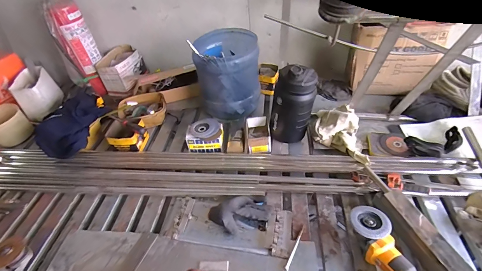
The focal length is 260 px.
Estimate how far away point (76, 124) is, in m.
0.959
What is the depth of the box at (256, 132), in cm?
96.8
